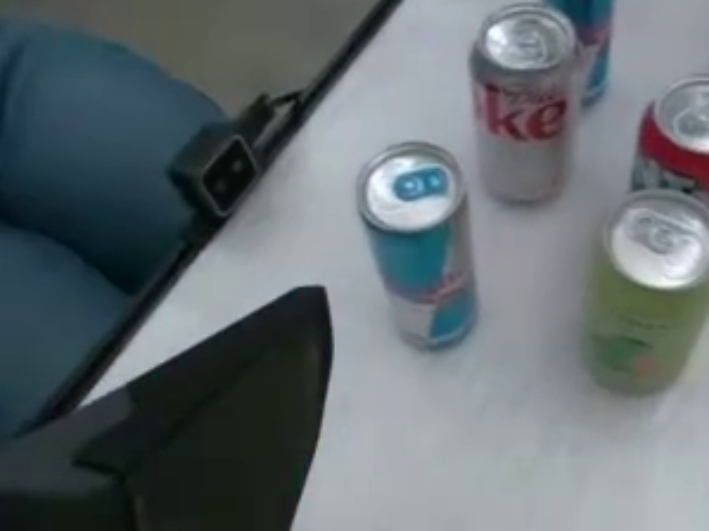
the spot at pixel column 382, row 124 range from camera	559 mm
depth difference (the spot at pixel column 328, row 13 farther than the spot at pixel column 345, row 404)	1373 mm
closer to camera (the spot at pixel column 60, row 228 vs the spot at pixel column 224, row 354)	the spot at pixel column 224, row 354
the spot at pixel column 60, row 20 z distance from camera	1995 mm
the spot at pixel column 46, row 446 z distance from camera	72 mm
